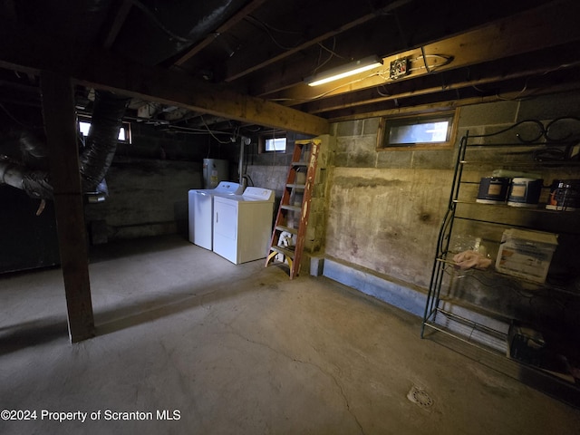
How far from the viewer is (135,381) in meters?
1.46

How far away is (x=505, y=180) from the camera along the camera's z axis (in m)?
1.66

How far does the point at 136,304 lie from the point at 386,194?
279cm

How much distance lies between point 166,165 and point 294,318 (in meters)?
3.84

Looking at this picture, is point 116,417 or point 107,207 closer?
point 116,417

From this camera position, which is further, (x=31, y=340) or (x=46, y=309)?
(x=46, y=309)

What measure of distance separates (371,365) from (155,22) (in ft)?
7.77

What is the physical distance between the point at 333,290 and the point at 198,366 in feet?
5.37

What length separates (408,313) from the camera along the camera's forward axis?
241 centimetres

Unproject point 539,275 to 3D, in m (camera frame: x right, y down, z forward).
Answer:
(1.64, 0.38, 1.57)

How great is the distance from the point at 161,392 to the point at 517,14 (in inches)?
102

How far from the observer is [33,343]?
1713mm

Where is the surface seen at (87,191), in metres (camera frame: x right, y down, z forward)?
(-2.27, -0.29, 2.67)

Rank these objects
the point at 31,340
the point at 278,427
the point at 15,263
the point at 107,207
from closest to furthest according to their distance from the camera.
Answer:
1. the point at 278,427
2. the point at 31,340
3. the point at 15,263
4. the point at 107,207

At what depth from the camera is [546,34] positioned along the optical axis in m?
1.18

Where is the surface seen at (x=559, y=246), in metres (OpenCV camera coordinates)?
(2.00, 0.22, 1.77)

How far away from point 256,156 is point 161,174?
6.02ft

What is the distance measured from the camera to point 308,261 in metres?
3.19

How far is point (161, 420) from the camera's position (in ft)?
4.13

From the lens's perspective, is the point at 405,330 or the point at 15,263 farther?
the point at 15,263

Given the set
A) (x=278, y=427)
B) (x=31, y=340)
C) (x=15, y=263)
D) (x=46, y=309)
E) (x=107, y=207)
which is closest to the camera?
(x=278, y=427)

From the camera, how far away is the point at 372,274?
2.71 meters

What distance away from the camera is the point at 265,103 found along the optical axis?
237 cm
